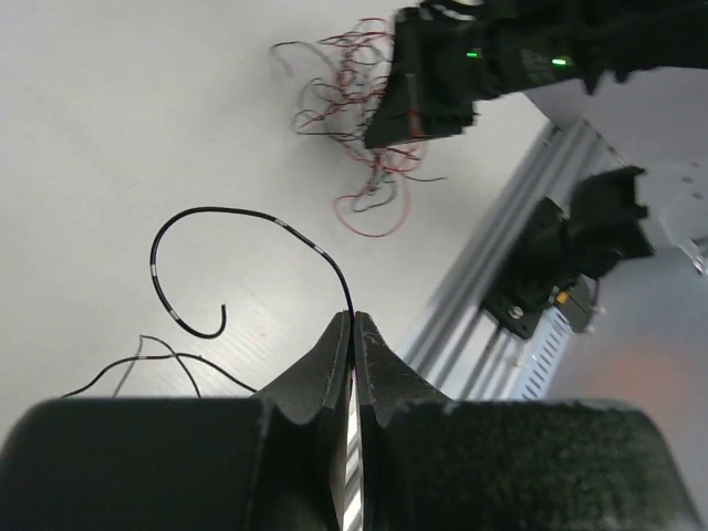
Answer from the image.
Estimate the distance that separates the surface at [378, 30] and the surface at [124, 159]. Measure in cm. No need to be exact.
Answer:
About 36 cm.
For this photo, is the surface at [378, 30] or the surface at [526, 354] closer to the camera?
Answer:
the surface at [526, 354]
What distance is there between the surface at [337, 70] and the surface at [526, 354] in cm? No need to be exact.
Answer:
It's about 38 cm.
